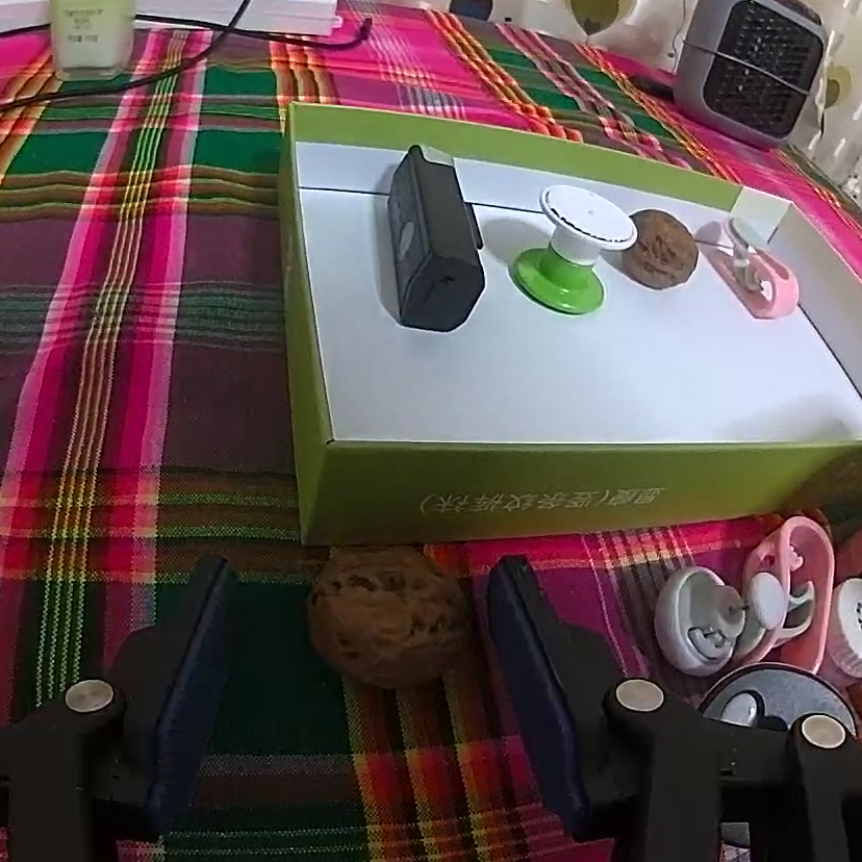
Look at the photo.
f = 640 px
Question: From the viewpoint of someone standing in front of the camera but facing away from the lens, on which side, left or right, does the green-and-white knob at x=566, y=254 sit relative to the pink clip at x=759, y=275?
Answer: Left.

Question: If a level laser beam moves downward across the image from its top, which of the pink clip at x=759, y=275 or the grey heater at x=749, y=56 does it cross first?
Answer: The grey heater.

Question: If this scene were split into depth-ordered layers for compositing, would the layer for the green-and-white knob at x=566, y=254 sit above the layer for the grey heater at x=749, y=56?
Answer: Yes.

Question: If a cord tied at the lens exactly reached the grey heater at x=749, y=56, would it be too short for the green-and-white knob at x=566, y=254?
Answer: No.

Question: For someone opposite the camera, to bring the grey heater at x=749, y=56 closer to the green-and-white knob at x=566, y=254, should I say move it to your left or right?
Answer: Right.

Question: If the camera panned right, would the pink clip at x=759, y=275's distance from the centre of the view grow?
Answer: No.

